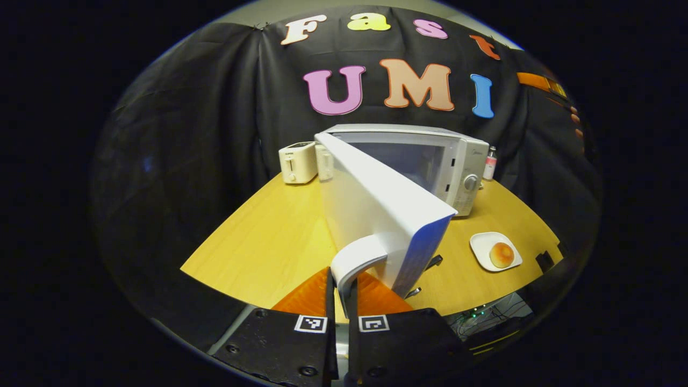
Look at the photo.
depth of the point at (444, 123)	26.0in
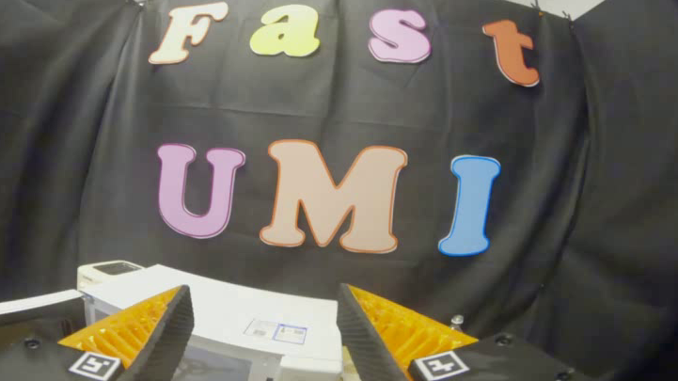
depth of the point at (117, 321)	3.6in
